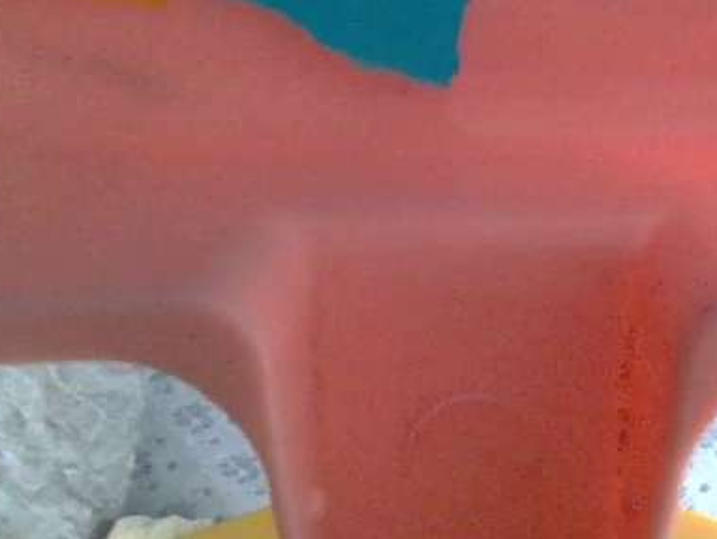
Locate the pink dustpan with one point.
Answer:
[470,258]

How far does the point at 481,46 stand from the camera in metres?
0.06

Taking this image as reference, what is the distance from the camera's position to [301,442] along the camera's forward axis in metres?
0.06

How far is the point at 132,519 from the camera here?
80.7 cm

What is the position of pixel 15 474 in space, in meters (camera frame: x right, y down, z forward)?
(-0.272, 0.163, 0.636)

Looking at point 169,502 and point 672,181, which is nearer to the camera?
point 672,181

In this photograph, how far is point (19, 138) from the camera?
6.5 cm

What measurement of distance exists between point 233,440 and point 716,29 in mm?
917

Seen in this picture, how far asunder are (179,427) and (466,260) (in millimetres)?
938

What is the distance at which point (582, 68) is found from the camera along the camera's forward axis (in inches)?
2.45

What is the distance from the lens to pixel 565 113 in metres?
0.06

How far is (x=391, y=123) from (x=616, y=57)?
0.068 feet

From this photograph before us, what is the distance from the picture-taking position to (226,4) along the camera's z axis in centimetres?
6.7

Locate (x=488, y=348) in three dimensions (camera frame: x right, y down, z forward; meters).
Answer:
(0.010, 0.006, 0.055)

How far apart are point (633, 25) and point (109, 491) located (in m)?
0.83

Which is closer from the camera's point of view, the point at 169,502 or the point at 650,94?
the point at 650,94

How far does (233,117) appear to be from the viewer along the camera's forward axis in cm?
6.5

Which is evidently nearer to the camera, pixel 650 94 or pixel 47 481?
pixel 650 94
